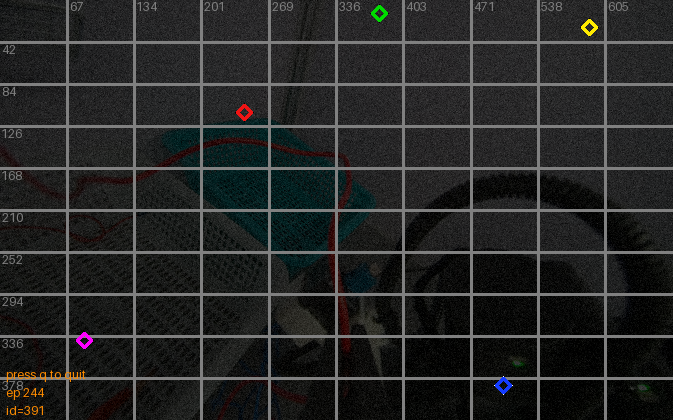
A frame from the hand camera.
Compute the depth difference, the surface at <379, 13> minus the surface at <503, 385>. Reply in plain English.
That's about 369 millimeters.

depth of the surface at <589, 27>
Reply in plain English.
350 millimeters or so.

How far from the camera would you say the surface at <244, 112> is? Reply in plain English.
Looks like 577 millimeters.

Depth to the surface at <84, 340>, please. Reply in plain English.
Around 275 millimeters.

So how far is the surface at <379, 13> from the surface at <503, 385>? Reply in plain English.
Roughly 585 millimeters.

